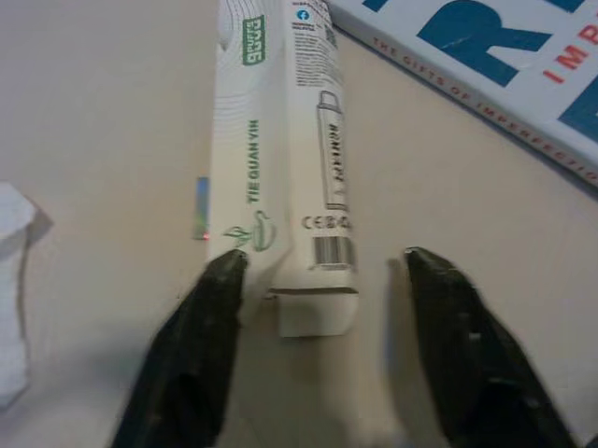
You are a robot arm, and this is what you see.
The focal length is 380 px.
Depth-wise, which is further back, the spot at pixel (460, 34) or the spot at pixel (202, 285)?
the spot at pixel (460, 34)

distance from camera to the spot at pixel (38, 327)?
11.5 centimeters

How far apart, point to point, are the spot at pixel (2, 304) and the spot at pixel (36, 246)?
2.0 centimeters

